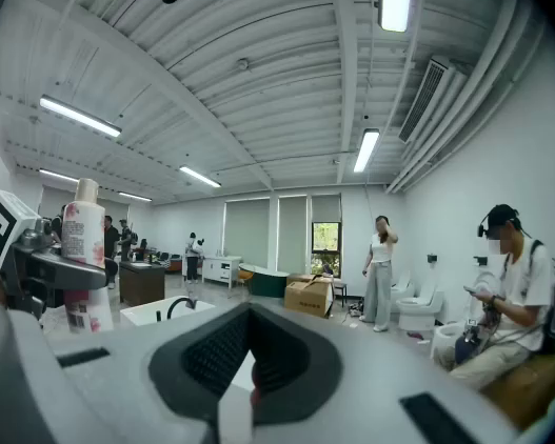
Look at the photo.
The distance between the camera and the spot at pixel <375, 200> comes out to 3.63 m.
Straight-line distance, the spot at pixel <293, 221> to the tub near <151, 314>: 3.60 m.
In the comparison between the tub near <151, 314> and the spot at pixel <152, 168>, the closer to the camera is the tub near <151, 314>.
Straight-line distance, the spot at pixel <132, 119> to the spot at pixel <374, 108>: 3.25 m.
